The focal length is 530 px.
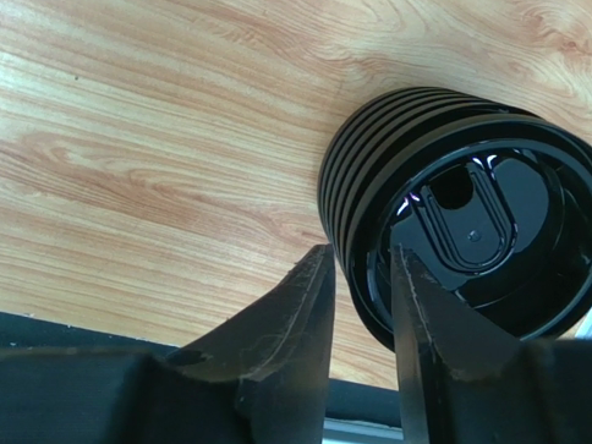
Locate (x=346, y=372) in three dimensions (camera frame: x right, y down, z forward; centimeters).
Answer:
(2.8, 8.0, 28.5)

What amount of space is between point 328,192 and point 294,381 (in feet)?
0.421

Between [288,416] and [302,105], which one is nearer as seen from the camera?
[288,416]

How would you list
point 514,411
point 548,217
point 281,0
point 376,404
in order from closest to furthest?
point 514,411 < point 548,217 < point 281,0 < point 376,404

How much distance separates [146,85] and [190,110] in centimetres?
1.9

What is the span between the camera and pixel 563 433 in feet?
0.105

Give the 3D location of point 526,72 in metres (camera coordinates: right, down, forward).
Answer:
(0.108, -0.070, 0.232)

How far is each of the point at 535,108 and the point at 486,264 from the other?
108 mm

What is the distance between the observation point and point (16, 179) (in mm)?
218

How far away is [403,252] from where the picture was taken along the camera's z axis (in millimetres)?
134

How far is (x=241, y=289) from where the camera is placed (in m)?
0.253

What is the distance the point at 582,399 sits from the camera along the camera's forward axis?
3.1cm

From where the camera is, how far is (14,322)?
24.5 cm

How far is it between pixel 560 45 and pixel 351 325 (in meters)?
0.172

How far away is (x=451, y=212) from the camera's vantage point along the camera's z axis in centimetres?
16.6

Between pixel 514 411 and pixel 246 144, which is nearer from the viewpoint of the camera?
pixel 514 411

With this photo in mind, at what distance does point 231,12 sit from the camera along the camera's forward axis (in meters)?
0.204

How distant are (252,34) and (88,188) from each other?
90 mm

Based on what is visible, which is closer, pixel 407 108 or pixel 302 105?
pixel 407 108

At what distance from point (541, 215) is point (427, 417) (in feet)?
0.393

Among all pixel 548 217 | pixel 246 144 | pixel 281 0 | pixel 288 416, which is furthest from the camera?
pixel 246 144

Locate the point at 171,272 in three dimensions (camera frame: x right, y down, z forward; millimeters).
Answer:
(-54, 22, 244)

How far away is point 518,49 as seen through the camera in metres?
0.227
